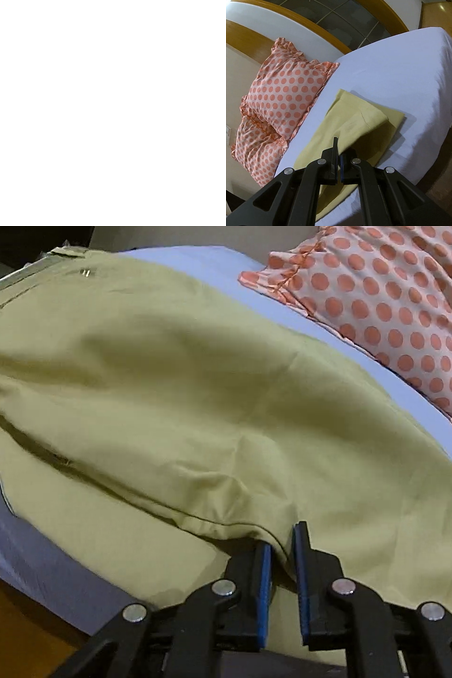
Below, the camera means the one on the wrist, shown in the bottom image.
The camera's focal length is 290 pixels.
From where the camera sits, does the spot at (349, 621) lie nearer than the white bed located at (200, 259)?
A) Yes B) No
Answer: A
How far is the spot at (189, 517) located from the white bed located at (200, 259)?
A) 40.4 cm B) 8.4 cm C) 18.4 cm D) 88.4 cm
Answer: A
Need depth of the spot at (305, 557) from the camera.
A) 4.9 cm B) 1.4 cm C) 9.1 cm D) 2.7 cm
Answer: C
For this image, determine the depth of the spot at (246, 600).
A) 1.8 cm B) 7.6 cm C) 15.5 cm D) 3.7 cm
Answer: B
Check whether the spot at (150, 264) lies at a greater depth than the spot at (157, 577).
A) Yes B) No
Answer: A
